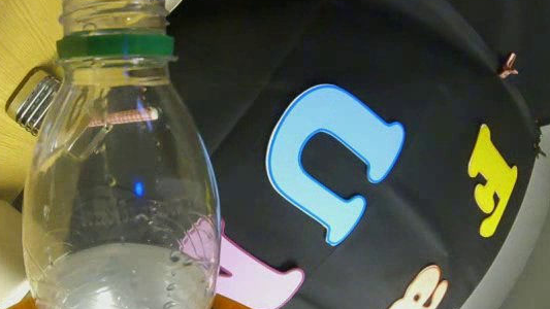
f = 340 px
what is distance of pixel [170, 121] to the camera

It's roughly 8.7 centimeters from the lens.

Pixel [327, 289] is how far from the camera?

About 72.1 centimeters from the camera.

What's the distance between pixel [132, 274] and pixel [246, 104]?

62.4 centimeters or so.

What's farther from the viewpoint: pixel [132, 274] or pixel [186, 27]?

Probably pixel [186, 27].

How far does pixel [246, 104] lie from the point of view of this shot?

About 68.4 centimeters.

